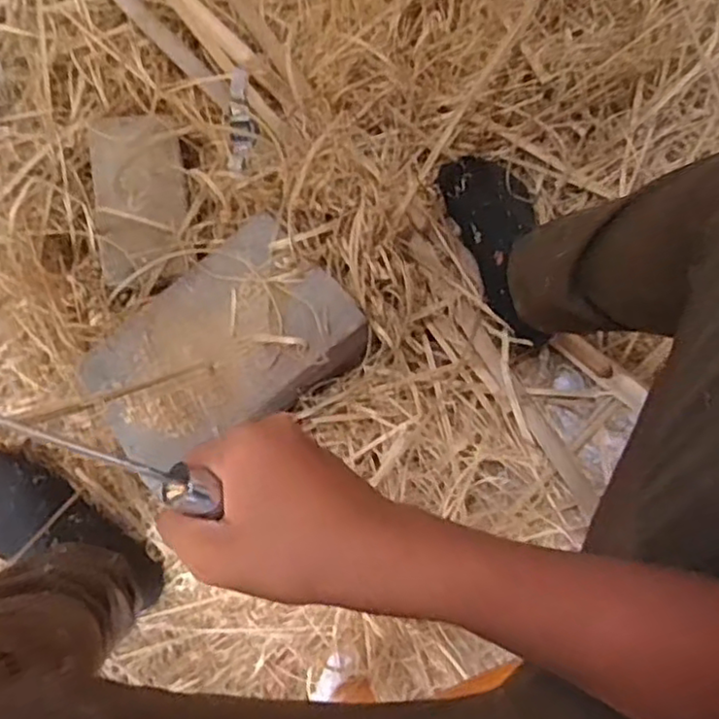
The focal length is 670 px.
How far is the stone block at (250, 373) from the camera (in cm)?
71.5
